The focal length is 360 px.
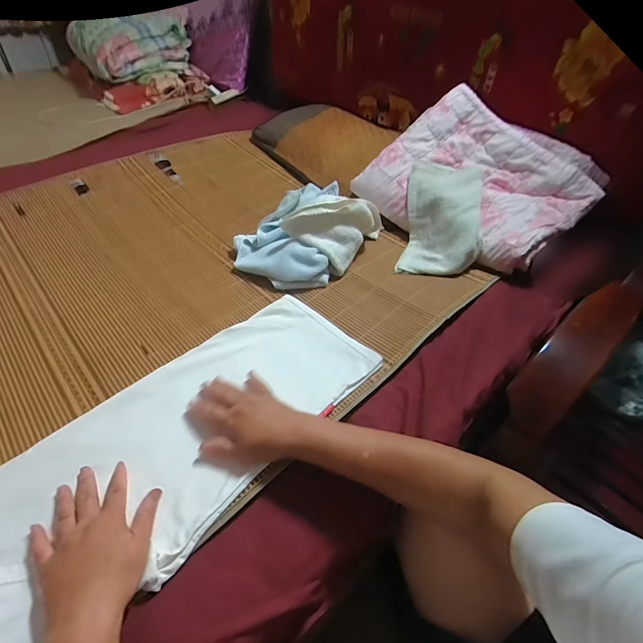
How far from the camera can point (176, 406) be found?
51.2 centimetres

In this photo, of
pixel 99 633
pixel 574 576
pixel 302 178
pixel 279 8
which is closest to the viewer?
pixel 574 576

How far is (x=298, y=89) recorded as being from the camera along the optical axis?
4.268 ft

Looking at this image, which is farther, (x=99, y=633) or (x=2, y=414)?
(x=2, y=414)

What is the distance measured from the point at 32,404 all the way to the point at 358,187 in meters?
0.77

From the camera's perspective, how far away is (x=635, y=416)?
69.7cm

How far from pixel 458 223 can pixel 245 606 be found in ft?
2.39

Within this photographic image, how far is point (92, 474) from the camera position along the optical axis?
17.50 inches

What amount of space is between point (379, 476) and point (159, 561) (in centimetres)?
25.0

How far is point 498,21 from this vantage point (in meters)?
0.83

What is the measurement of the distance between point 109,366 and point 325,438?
38.3 centimetres

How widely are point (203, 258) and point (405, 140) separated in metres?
0.55

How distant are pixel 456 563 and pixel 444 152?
32.64 inches

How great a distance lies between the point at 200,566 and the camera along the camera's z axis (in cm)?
38.3

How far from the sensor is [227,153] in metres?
1.12

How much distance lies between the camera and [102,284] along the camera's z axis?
0.72 metres

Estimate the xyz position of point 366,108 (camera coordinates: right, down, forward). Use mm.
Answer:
(147, -692, 1168)

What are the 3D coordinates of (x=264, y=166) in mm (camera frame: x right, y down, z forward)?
(-171, -464, 1077)

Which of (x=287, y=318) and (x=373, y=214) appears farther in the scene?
(x=373, y=214)

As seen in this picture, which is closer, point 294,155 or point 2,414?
point 2,414

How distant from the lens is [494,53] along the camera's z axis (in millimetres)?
842

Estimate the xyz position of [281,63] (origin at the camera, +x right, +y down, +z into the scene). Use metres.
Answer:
(-0.150, -0.957, 1.333)

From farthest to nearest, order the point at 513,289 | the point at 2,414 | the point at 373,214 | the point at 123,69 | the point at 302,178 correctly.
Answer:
the point at 123,69
the point at 302,178
the point at 373,214
the point at 513,289
the point at 2,414
